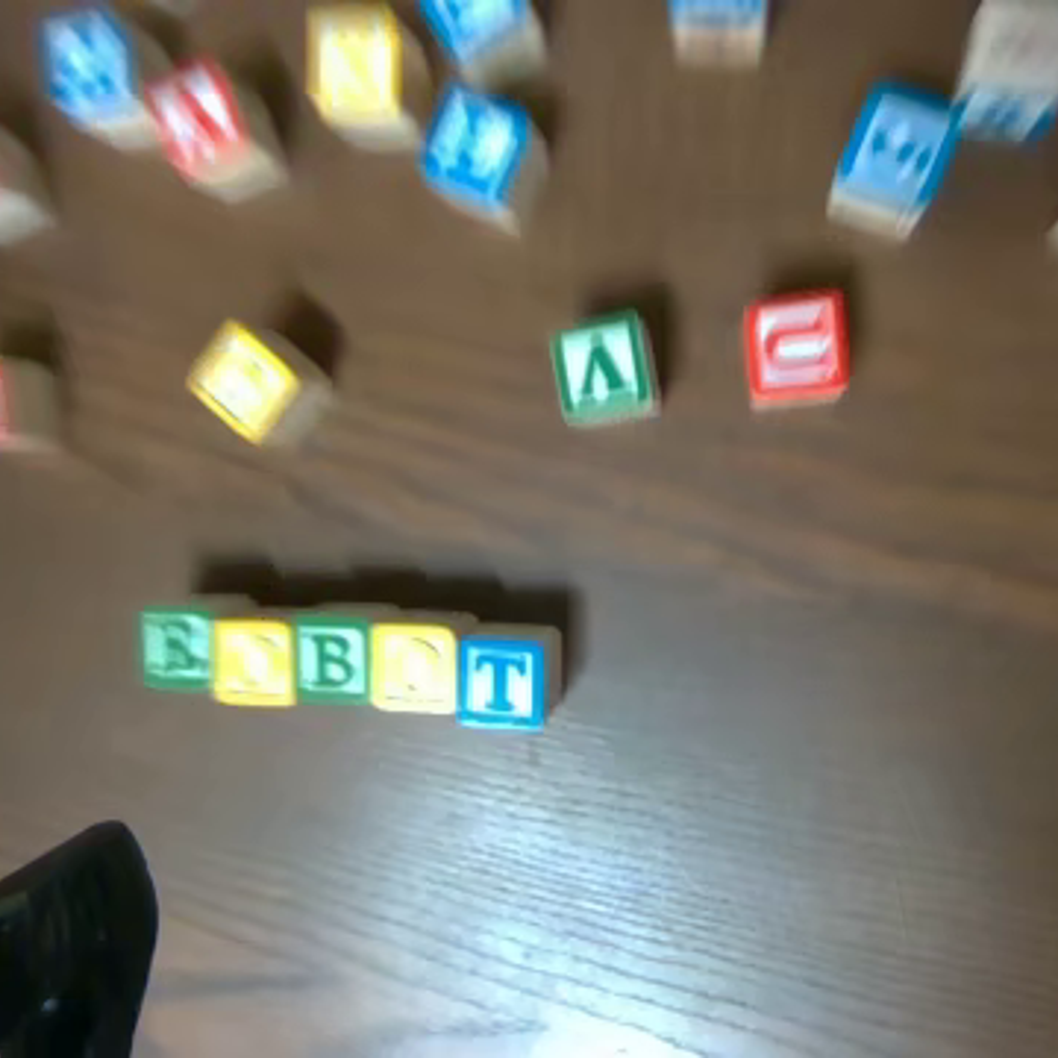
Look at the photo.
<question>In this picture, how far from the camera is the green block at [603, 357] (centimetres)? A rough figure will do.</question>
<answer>31</answer>
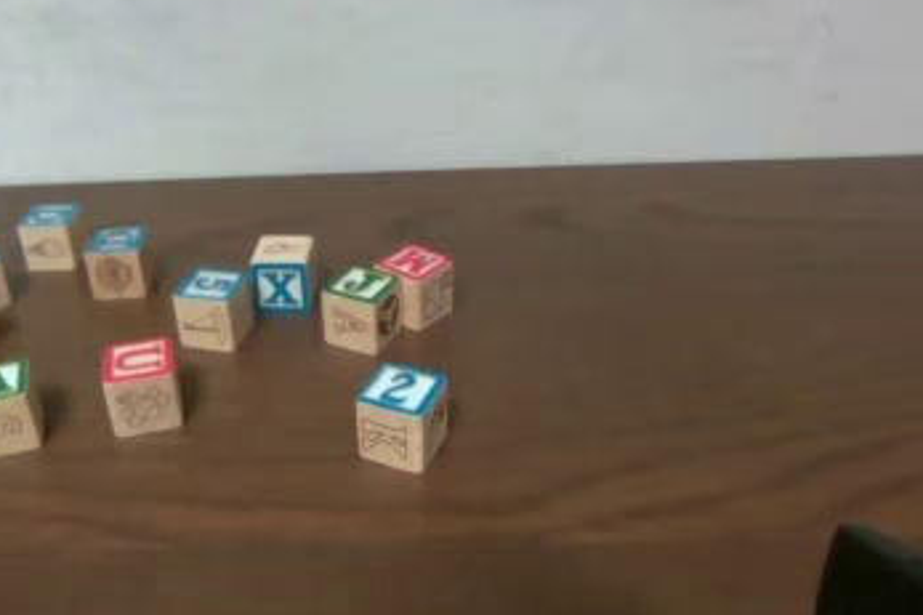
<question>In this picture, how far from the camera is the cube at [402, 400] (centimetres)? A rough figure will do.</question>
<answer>34</answer>
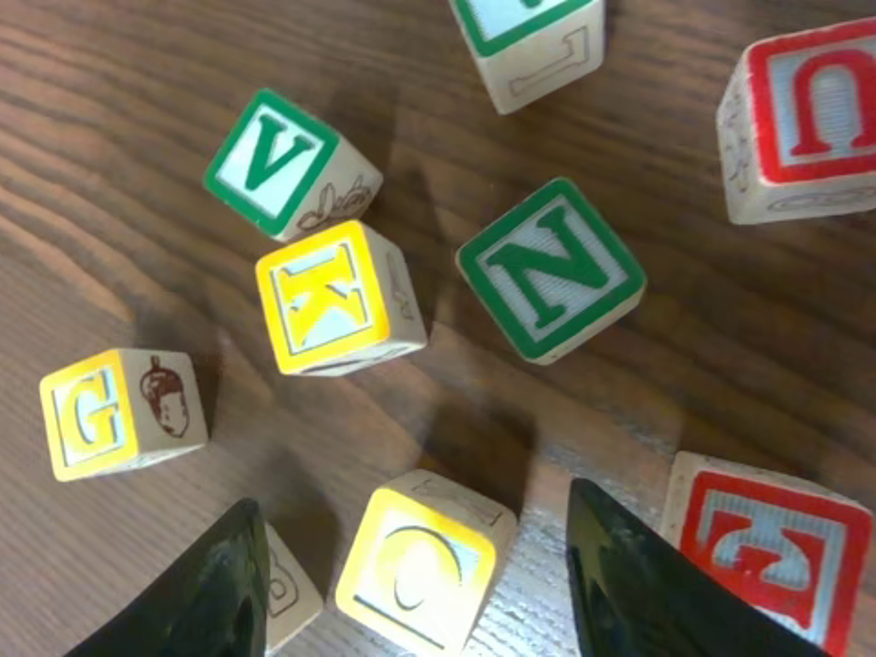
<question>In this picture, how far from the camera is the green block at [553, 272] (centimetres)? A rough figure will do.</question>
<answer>12</answer>
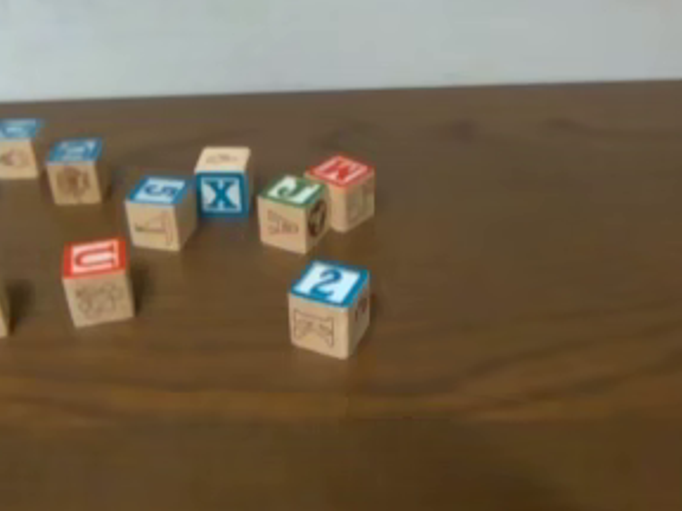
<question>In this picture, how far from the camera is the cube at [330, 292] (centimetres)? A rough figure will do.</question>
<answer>35</answer>
